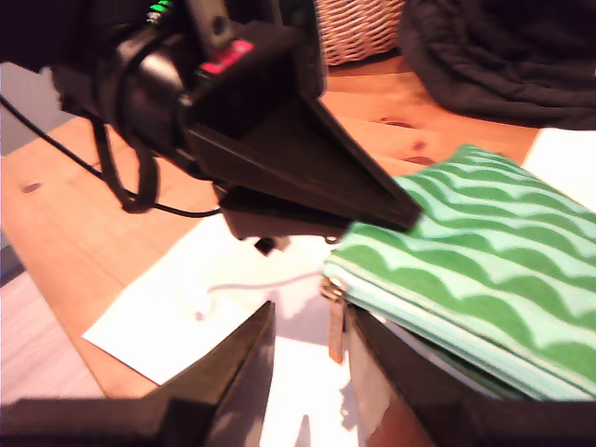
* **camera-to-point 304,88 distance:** 6.6 in
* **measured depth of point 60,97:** 9.0 in
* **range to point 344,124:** 17.1 in
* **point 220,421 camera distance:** 3.0 in
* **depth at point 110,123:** 8.2 in
